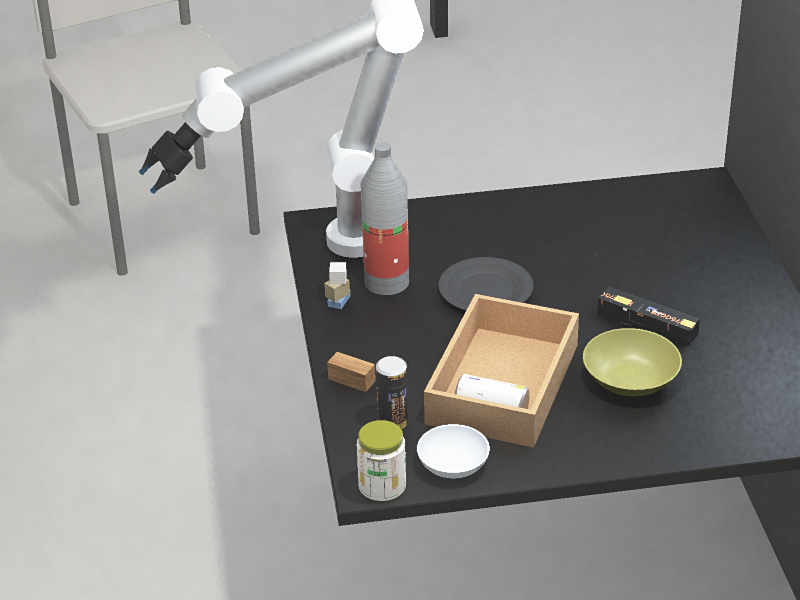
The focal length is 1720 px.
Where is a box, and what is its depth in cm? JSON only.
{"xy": [648, 316], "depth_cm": 321.9}
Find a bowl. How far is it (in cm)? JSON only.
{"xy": [632, 361], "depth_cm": 316.3}
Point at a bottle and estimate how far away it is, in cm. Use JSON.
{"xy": [385, 224], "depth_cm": 325.3}
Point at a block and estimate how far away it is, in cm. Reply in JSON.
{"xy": [351, 371], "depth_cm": 310.6}
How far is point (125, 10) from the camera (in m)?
4.547
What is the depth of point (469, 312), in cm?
317.7
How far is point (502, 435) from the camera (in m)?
2.995
